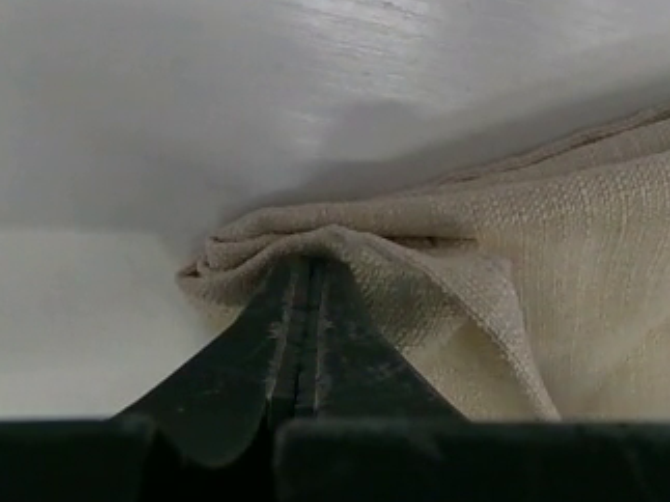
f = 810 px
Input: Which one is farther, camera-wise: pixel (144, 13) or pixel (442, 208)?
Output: pixel (442, 208)
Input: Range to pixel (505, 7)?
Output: 13.3 cm
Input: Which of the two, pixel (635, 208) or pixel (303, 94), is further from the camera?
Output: pixel (635, 208)
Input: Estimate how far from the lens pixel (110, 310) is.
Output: 16.2 cm
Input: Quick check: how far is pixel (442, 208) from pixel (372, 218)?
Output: 1.3 cm
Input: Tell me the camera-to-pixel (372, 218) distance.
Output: 14.9 cm
